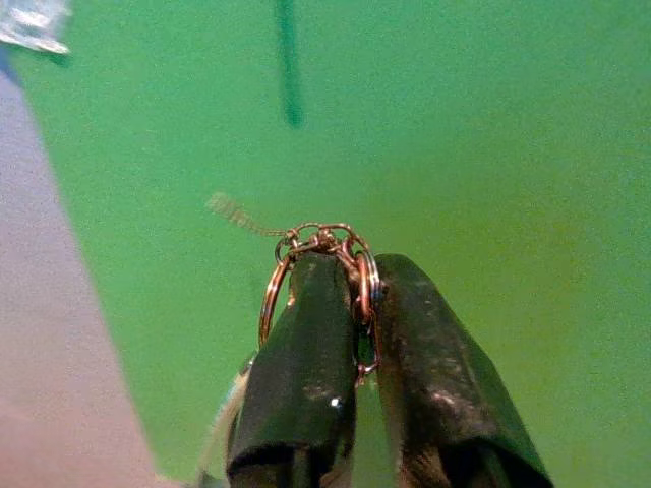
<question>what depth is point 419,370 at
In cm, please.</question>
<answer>about 6.1 cm</answer>
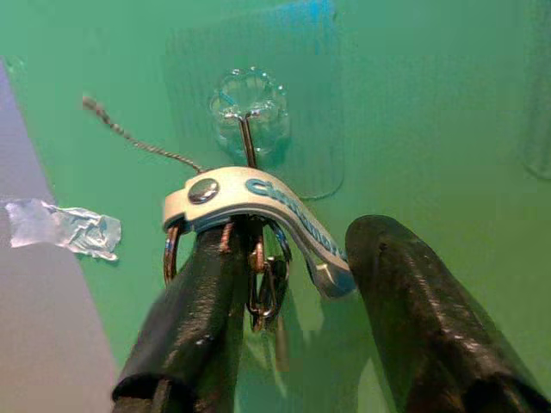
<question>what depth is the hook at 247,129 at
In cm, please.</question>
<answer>about 10.6 cm</answer>
